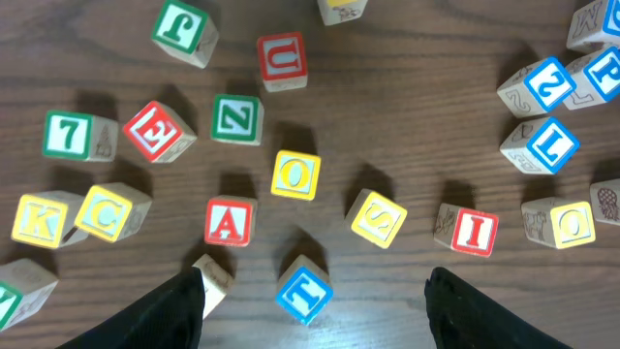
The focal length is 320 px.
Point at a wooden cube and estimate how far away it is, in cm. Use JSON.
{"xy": [110, 217], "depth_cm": 20.4}
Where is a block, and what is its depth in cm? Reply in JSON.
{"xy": [304, 296], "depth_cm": 21.2}
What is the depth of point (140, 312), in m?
0.066
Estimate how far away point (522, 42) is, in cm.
24.7
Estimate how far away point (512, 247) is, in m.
0.250
